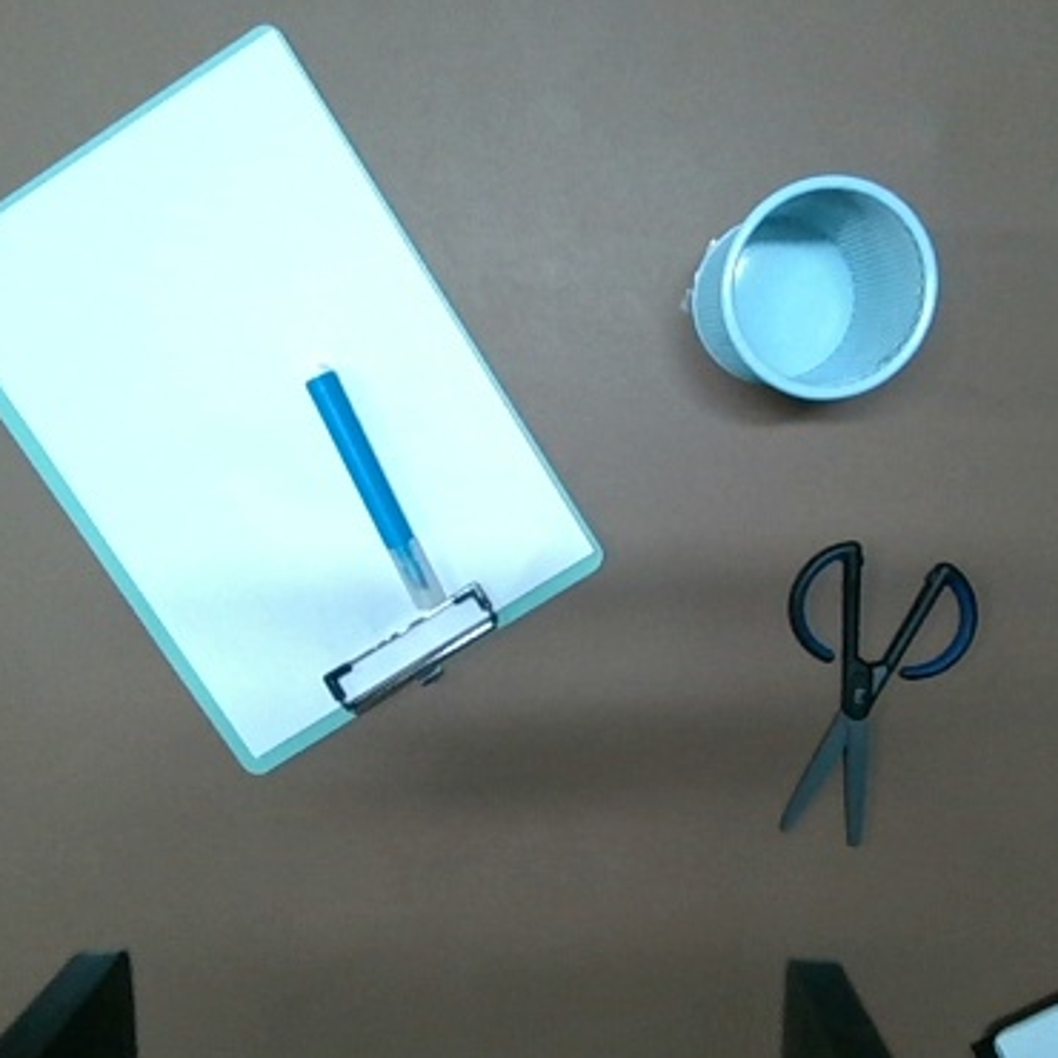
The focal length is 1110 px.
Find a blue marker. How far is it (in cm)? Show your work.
Position in the image: (327, 393)
Opposite edges: (318, 374), (434, 607)
Size in the image = sqrt((434 - 318)**2 + (607 - 374)**2) = 260 px
Real size ~ 13.0 cm
Depth = focal length * real size / size in the image = 1110 * 13.0 / 260 = 55.5 cm
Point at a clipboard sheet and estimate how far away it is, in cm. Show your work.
Position in the image: (144, 310)
Opposite edges: (85, 145), (404, 624)
Size in the image = sqrt((404 - 85)**2 + (624 - 145)**2) = 576 px
Real size ~ 28.2 cm
Depth = focal length * real size / size in the image = 1110 * 28.2 / 576 = 54.3 cm
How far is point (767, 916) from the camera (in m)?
0.604
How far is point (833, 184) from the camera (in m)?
0.451
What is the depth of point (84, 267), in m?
0.545
